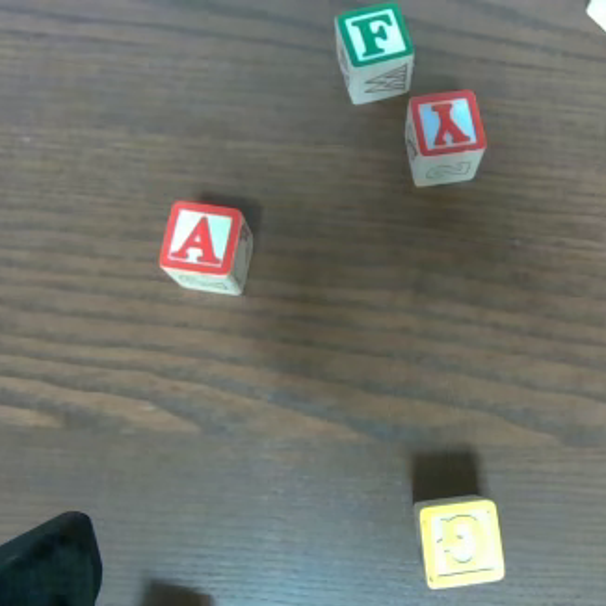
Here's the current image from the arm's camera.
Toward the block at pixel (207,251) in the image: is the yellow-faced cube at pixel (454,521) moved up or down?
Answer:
up
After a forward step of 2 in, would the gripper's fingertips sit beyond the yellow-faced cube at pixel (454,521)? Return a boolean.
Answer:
false
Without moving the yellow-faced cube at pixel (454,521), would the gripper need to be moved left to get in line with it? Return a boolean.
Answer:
false
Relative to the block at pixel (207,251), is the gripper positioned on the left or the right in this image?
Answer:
right
